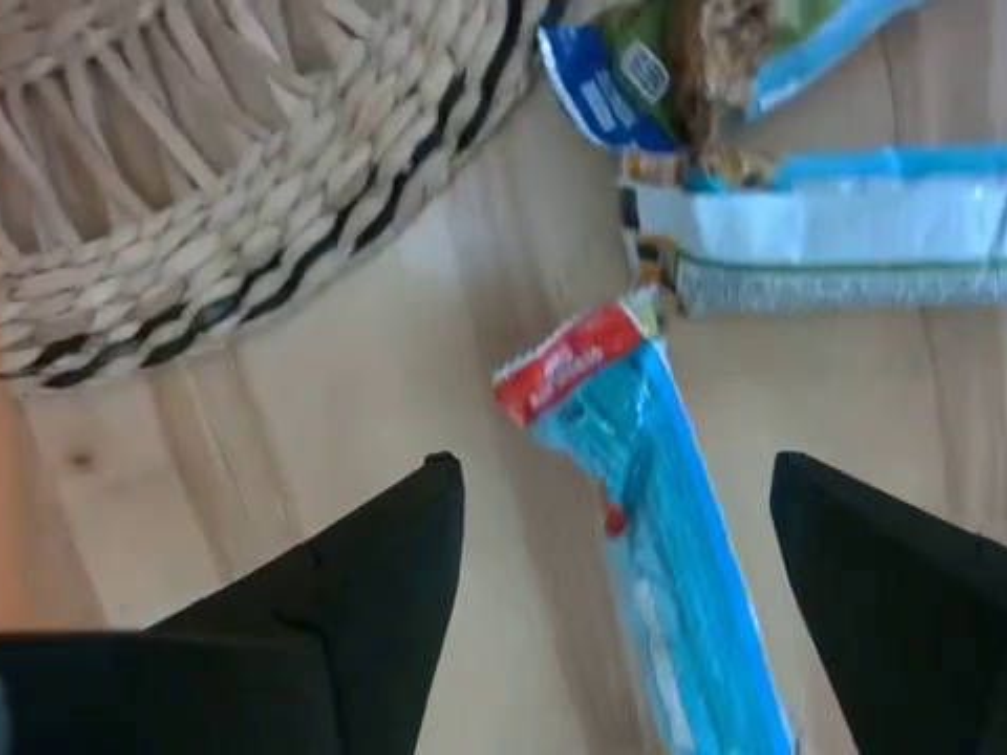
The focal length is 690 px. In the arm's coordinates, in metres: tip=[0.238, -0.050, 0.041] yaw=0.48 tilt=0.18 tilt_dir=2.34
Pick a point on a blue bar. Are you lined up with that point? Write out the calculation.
Blue bar: pixel (649, 504)
Where the gripper would land: (628, 440)
Error right in the image ≈ 0.005 m
Error up in the image ≈ -0.013 m
Image right, in the arm's axes = (cos(yaw), sin(yaw)) = (cos(0.48), sin(0.48)) = (0.887, 0.462)
Image up, in the arm's axes = (-sin(yaw), cos(yaw)) = (-0.462, 0.887)
Move = error right · image right + error up · image up = 0.005 · (0.887, 0.462) + (-0.013) · (-0.462, 0.887) = (0.010, -0.009) m
Target = tip + move = (0.238, -0.050) + (0.010, -0.009) = (0.248, -0.059) m
Length of the move = √(0.010² + (-0.009)²) = 0.013 m
Lined up (within 0.02 m)? 0.013 < 0.02, so yes
